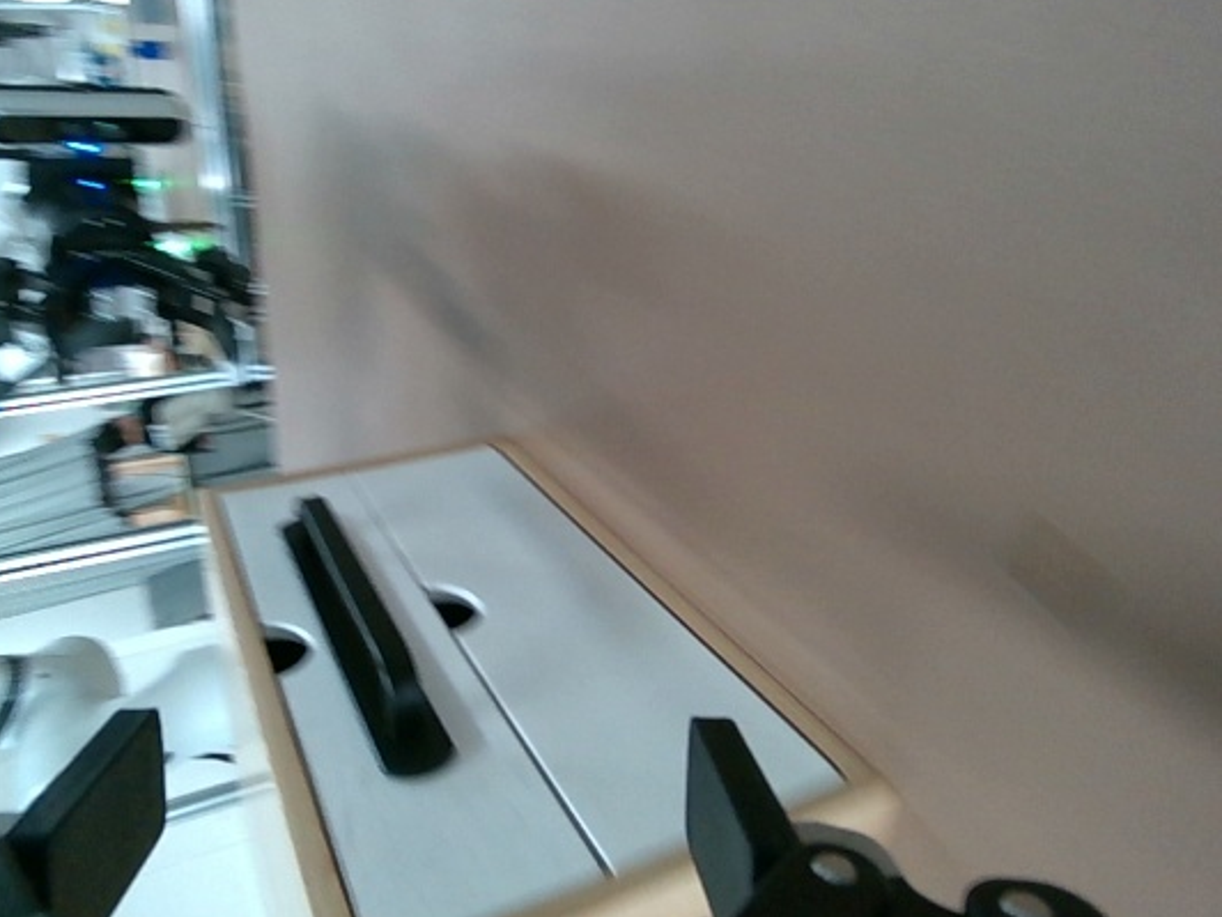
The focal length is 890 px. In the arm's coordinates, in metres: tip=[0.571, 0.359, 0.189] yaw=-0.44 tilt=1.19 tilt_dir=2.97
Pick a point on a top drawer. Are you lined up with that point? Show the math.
Top drawer: pixel (338, 773)
Where the gripper would land if it went straight down: (1091, 533)
Offset right in the picture ≈ -0.130 m
Offset up in the picture ≈ -0.123 m
Picture right, in the arm's axes = (cos(yaw), sin(yaw)) = (cos(-0.44), sin(-0.44)) = (0.905, -0.426)
Picture up, in the arm's axes = (-sin(yaw), cos(yaw)) = (0.426, 0.905)
Move = offset right × picture right + offset up × picture up = -0.130 × (0.905, -0.426) + (-0.123) × (0.426, 0.905) = (-0.170, -0.056) m
New position = tip + move = (0.571, 0.359) + (-0.170, -0.056) = (0.401, 0.303) m
Length of the move = √((-0.170)² + (-0.056)²) = 0.179 m
Lined up (within 0.02 m)? 0.179 ≥ 0.02, so no
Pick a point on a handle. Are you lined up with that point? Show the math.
Handle: pixel (361, 640)
Where the gripper would land if it went straight down: (1091, 533)
Offset right in the picture ≈ -0.187 m
Offset up in the picture ≈ -0.109 m
Picture right, in the arm's axes = (cos(yaw), sin(yaw)) = (cos(-0.44), sin(-0.44)) = (0.905, -0.426)
Picture up, in the arm's axes = (-sin(yaw), cos(yaw)) = (0.426, 0.905)
Move = offset right × picture right + offset up × picture up = -0.187 × (0.905, -0.426) + (-0.109) × (0.426, 0.905) = (-0.216, -0.019) m
New position = tip + move = (0.571, 0.359) + (-0.216, -0.019) = (0.355, 0.340) m
Length of the move = √((-0.216)² + (-0.019)²) = 0.217 m
Lined up (within 0.02 m)? 0.217 ≥ 0.02, so no
